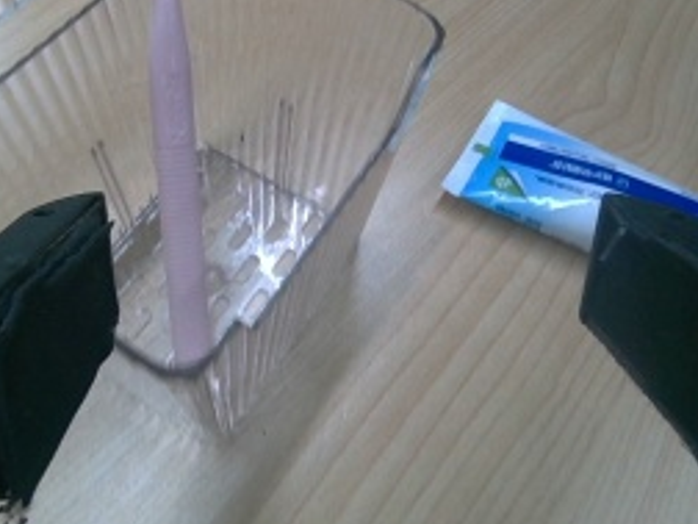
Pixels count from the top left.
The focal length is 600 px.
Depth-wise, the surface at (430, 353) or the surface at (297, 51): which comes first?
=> the surface at (297, 51)
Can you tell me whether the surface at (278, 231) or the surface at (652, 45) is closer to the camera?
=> the surface at (278, 231)
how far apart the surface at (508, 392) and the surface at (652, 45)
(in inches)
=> 8.2 in
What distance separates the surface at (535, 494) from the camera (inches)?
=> 8.2 in
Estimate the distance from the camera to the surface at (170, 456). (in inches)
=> 7.7 in
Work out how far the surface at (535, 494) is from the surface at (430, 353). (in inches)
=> 2.3 in
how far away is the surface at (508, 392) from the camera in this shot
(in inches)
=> 8.7 in
